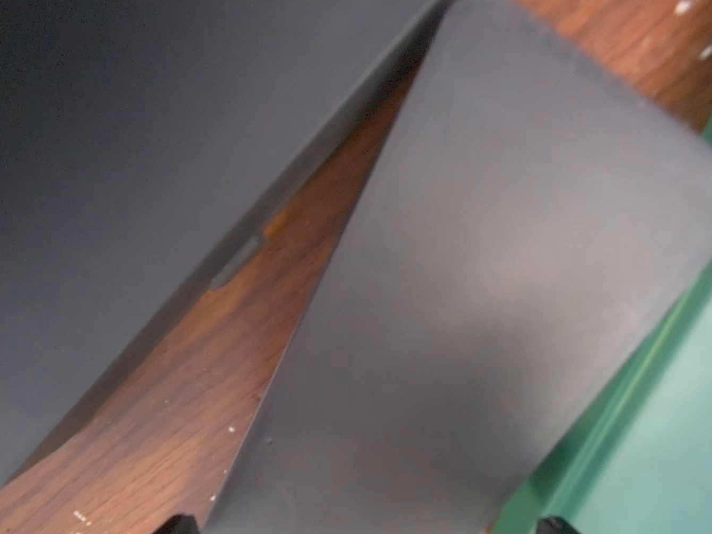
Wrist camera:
What's the vertical misalignment between the gripper heading and the dark grey case @ (473, 395), seen in the wrist cam?
Answer:
up by 3.5 centimeters
Relative to my fingertips, how far to the side is the dark grey case @ (473, 395)?
Answer:
right by 2.5 centimeters
